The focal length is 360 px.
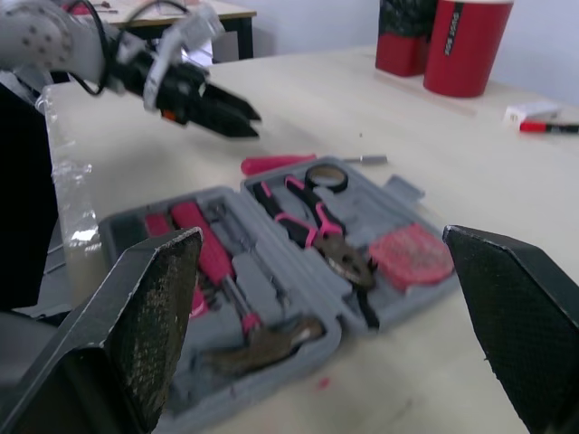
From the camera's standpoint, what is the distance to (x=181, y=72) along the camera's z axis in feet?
1.198

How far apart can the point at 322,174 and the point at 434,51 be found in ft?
1.256

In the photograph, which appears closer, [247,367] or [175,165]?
[247,367]

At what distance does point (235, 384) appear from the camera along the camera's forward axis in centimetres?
19.7

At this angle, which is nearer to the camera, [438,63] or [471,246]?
[471,246]

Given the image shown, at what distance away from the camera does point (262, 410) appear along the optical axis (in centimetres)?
20.0

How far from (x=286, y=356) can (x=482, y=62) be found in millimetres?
559

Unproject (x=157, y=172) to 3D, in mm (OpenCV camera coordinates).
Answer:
(-150, -51, 399)

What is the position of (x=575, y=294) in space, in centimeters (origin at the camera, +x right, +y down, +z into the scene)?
(5.0, 1.4, 6.1)

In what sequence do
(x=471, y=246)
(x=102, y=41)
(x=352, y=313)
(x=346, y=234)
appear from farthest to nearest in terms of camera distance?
(x=102, y=41), (x=346, y=234), (x=352, y=313), (x=471, y=246)

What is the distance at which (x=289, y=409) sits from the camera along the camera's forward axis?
0.202 m

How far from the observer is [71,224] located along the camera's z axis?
0.332 m

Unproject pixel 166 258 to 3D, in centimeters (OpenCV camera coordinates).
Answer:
(-2.7, 0.9, 7.7)

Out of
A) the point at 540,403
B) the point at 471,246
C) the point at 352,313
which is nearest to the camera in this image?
the point at 540,403

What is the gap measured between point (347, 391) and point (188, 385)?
0.309 feet

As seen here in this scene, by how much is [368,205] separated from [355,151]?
128 millimetres

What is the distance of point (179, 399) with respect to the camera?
7.75 inches

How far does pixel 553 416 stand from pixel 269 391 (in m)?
0.166

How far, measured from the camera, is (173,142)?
455 millimetres

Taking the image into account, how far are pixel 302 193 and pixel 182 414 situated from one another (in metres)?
0.210

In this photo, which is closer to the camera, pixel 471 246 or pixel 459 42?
pixel 471 246

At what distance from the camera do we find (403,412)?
20.0 centimetres

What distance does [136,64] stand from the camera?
359 millimetres
